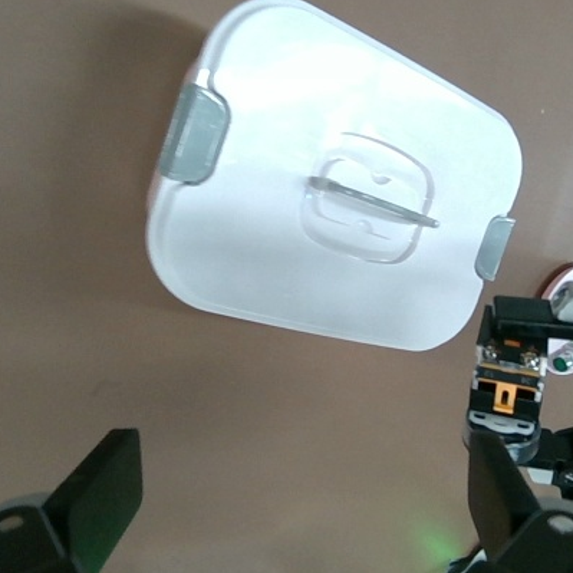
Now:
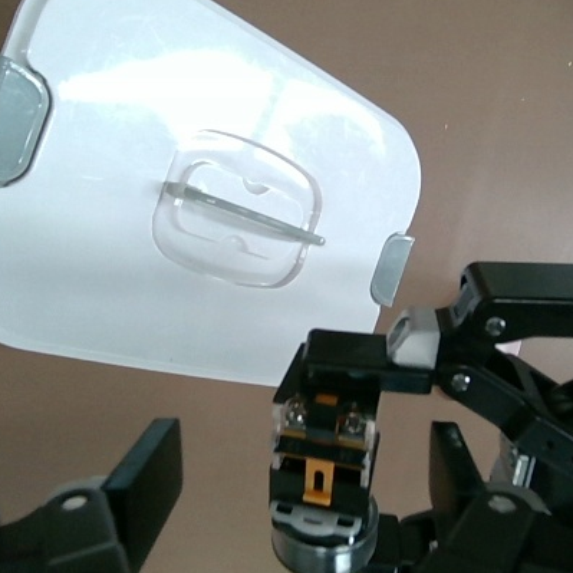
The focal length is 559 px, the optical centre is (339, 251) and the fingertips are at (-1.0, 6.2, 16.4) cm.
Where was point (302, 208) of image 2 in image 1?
[417, 196]
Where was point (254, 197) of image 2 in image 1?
[379, 187]
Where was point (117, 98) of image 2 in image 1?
[276, 111]
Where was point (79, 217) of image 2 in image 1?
[247, 207]
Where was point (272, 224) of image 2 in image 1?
[395, 210]
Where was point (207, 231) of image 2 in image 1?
[341, 217]
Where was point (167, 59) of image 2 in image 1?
[314, 76]
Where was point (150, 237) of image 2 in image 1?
[298, 223]
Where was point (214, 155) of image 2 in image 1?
[348, 153]
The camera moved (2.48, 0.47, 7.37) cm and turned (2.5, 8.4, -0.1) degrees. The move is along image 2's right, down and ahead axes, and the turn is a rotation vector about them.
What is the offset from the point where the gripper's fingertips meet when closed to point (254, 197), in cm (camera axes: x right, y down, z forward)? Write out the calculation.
Same point in image 1: (379, 187)
Lens distortion: small
Without the rotation = (379, 187) rotated by (-2.5, -8.4, 0.1) degrees = (297, 212)
Disparity in x = 297 - 254 = 43 px
Pixels from centre = 297 - 339 = -42 px
Depth = (focal length · move right - pixels from centre · move ahead) / disparity = (559 · 2.48 - (-42) · 7.37) / 43 = (1386.32 - (-309.54)) / 43 = 1695.86 / 43 = 39.4 cm
Right of the camera = (x - centre x) · depth / focal length = (254 - 339) · 39.4 / 559 = -6.0 cm
Down from the camera = (y - centre y) · depth / focal length = (197 - 251) · 39.4 / 559 = -3.8 cm
Offset = (right, down, depth) - fingertips = (-6.0, -3.8, 39.4) - (-1.0, 6.2, 16.4) = (-5.0, -10.0, 23.0) cm
Between the fingers? no
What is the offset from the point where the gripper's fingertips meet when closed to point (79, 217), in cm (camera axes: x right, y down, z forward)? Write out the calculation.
Same point in image 1: (247, 207)
Lens distortion: small
Without the rotation = (247, 207) rotated by (-2.5, -8.4, 0.1) degrees = (161, 230)
Disparity in x = 161 - 79 = 82 px
Pixels from centre = 161 - 339 = -178 px
Depth = (focal length · move right - pixels from centre · move ahead) / disparity = (559 · 2.48 - (-178) · 7.37) / 82 = (1386.32 - (-1311.86)) / 82 = 2698.18 / 82 = 32.9 cm
Right of the camera = (x - centre x) · depth / focal length = (79 - 339) · 32.9 / 559 = -15.3 cm
Down from the camera = (y - centre y) · depth / focal length = (217 - 251) · 32.9 / 559 = -2.0 cm
Offset = (right, down, depth) - fingertips = (-15.3, -2.0, 32.9) - (-1.0, 6.2, 16.4) = (-14.3, -8.2, 16.5) cm
Between the fingers? no
